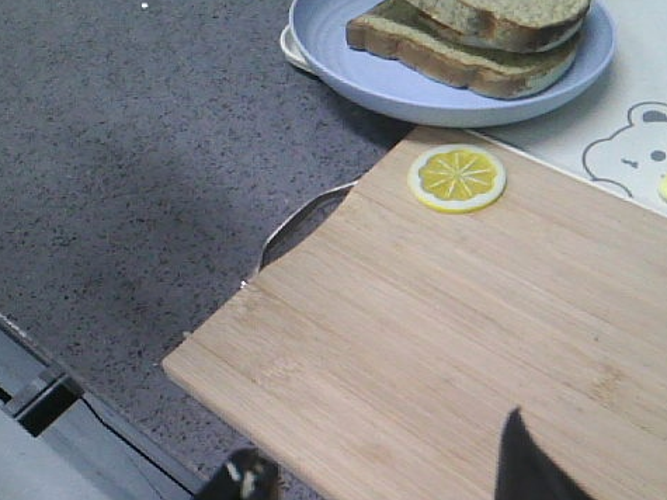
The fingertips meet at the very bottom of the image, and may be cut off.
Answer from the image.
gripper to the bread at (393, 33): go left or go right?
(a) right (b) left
a
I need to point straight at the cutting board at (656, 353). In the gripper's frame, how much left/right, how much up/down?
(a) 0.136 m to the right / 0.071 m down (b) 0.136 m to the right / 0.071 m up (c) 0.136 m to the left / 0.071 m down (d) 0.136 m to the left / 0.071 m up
a
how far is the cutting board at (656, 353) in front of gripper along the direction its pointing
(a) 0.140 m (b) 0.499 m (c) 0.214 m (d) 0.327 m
c
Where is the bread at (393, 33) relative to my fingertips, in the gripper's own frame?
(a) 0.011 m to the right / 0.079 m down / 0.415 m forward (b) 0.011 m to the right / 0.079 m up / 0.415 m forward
b
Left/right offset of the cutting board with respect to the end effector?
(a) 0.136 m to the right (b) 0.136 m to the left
a
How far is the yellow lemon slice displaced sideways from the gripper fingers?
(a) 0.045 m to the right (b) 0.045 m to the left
a
